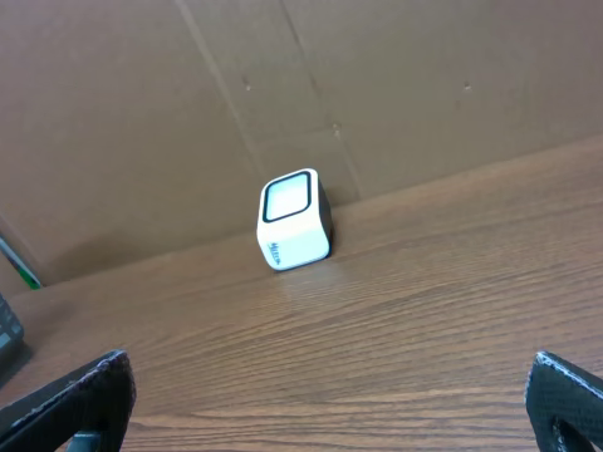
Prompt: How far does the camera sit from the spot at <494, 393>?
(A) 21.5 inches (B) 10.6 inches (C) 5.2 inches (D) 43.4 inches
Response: B

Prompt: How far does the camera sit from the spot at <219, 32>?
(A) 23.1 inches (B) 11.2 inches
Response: A

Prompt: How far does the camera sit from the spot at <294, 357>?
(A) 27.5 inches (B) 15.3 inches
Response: B

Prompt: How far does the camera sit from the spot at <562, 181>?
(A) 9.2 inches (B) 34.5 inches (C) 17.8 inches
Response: C

